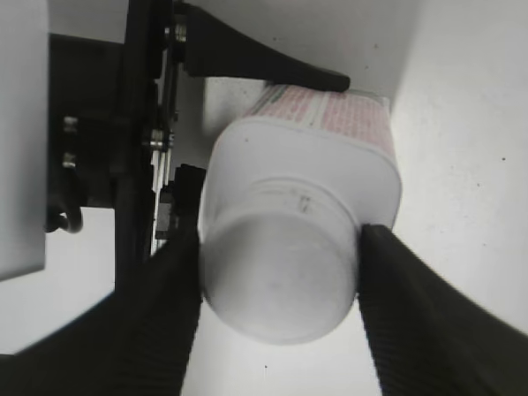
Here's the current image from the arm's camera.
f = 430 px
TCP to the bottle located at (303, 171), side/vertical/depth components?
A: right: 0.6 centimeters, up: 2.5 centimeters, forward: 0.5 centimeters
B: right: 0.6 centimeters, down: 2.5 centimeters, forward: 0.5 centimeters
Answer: A
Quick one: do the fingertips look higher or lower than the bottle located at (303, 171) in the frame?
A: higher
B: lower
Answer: B
